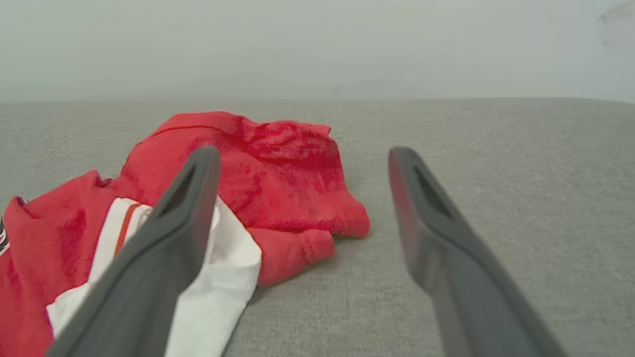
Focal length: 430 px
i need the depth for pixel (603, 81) 58.6 cm.
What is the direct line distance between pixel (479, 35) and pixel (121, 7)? 48.2 cm.
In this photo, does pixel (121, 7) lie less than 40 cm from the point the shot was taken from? No.
